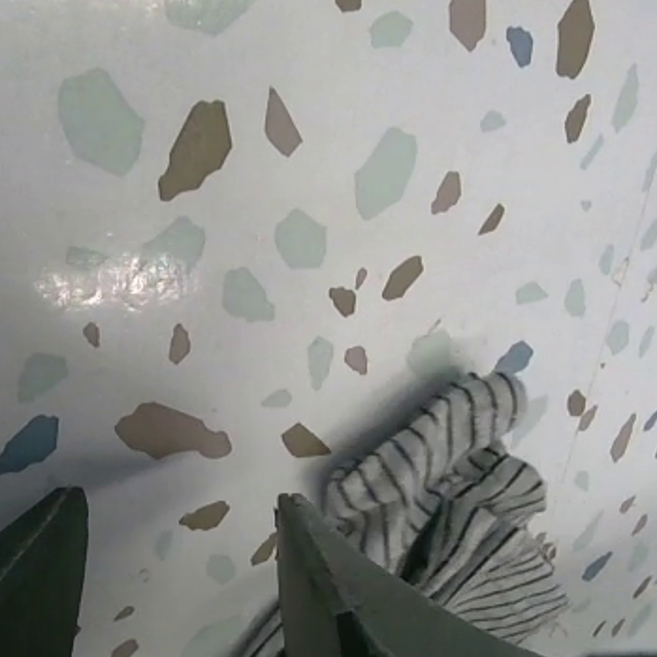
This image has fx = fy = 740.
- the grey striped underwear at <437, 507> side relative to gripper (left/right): right
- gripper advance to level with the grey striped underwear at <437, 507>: 3.2 centimeters
